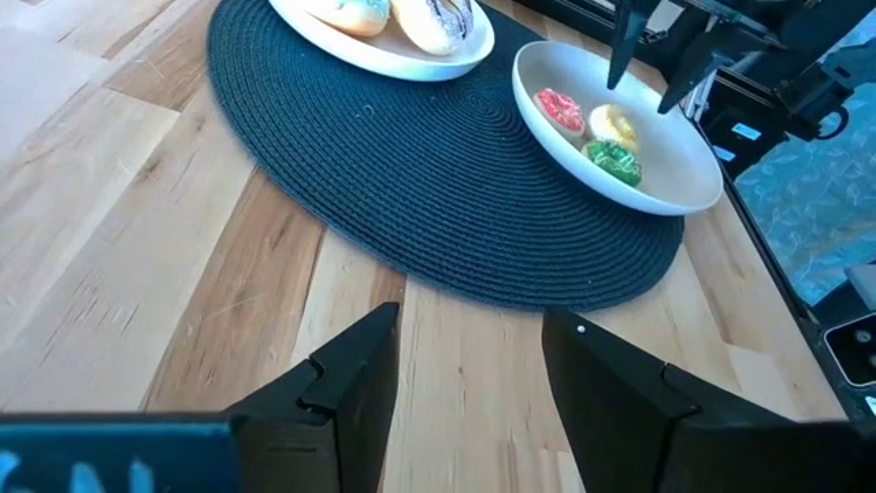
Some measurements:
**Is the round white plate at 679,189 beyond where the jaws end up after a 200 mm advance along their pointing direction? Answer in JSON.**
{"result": true}

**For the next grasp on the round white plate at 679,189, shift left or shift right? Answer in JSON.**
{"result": "right"}

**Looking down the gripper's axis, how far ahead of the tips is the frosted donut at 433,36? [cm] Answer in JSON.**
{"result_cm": 26.6}

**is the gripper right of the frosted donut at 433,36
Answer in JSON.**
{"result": true}

